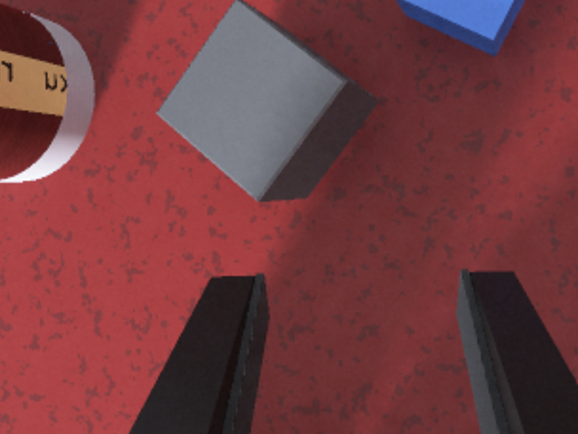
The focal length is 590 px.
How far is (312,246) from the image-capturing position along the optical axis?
0.698 ft

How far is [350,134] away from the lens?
0.655 ft

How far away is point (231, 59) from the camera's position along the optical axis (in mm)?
173

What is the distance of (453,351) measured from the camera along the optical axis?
0.645ft

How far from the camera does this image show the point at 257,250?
0.22 metres

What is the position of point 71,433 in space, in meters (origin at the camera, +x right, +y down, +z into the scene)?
(-0.082, 0.082, 0.253)

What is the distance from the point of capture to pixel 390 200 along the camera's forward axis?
201 millimetres

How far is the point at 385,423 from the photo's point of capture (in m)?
0.21

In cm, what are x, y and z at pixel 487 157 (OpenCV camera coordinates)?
(6.6, -2.0, 18.8)

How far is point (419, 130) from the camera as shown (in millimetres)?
196
